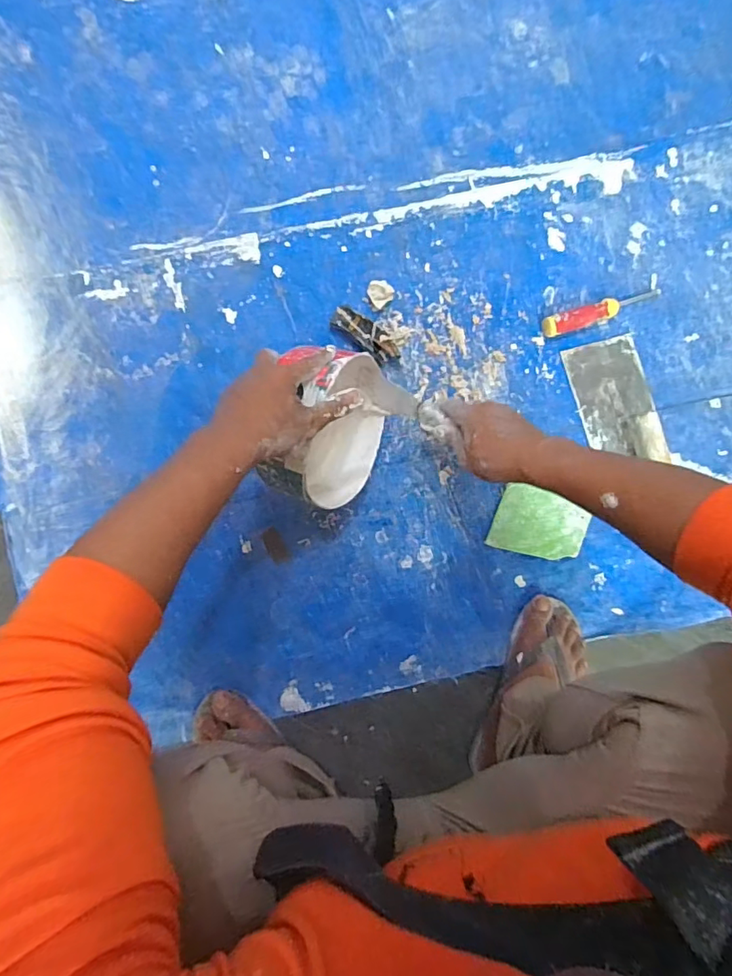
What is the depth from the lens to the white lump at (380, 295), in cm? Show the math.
Edges: (380, 280), (380, 311)
Physical size across the view ≈ 4.3 cm
Size in pixels = 311 - 280 = 31 px
Focal length ≈ 520 px
Depth = focal length * physical size / size in pixels = 520 * 4.3 / 31 = 72.1 cm
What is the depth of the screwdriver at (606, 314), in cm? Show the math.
Edges: (541, 331), (658, 294)
Physical size across the view ≈ 17.5 cm
Size in pixels = sqrt((658 - 541)^2 + (331 - 294)^2) = 123 px
Depth = focal length * physical size / size in pixels = 520 * 17.5 / 123 = 74.0 cm
